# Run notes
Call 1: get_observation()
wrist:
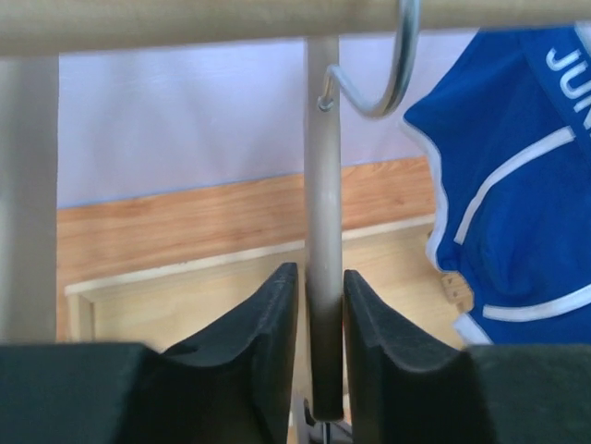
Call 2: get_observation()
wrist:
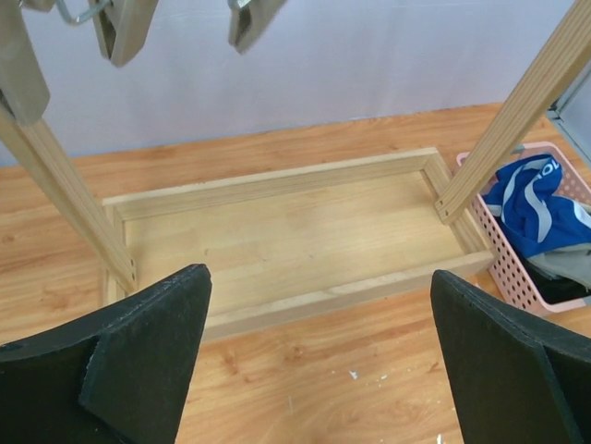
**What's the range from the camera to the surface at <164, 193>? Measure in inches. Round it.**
Maybe 25 in.

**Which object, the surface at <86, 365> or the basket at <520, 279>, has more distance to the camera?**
I think the basket at <520, 279>.

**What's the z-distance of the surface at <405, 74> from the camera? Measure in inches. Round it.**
The depth is 30 in.

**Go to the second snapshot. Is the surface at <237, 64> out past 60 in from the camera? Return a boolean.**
False

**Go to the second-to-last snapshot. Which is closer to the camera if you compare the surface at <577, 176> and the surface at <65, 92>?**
The surface at <577, 176>, by the look of it.

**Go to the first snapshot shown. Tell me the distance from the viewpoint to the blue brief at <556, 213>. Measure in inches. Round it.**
It's 10 in away.

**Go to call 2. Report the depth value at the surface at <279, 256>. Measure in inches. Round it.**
The camera is 25 in from the surface at <279, 256>.

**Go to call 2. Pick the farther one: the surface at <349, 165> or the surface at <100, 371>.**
the surface at <349, 165>

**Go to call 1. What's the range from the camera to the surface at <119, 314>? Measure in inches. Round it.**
It's about 22 in away.

